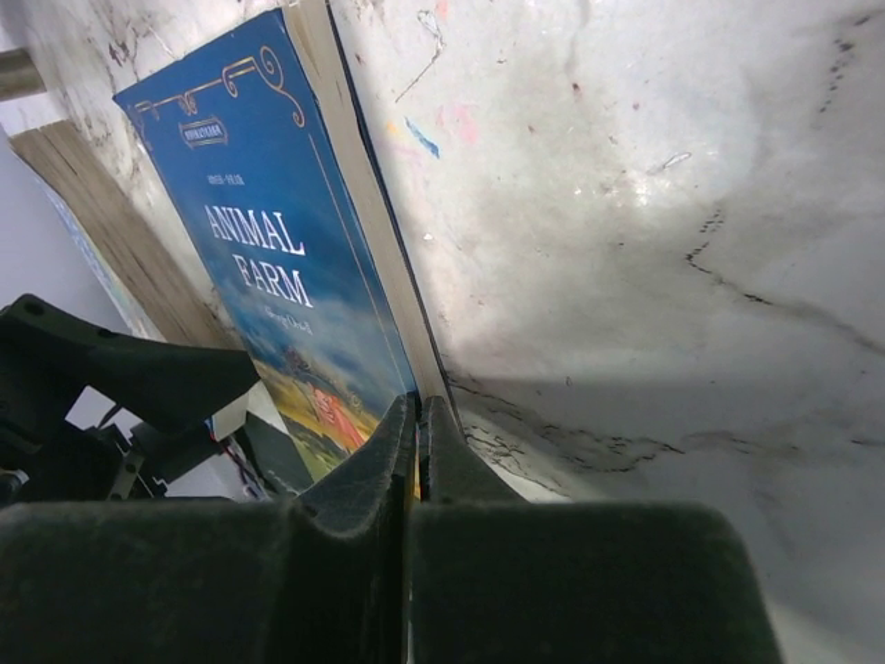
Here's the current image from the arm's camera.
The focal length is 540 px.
- how far left or right do the fingers have to go to be in line with the book near (246, 125)
1: right by 46 mm 2: left by 46 mm
- 2
- how far do I still have to push forward to be even with the book near (246, 125)
1: 34 mm 2: 50 mm 3: 24 mm
- 2
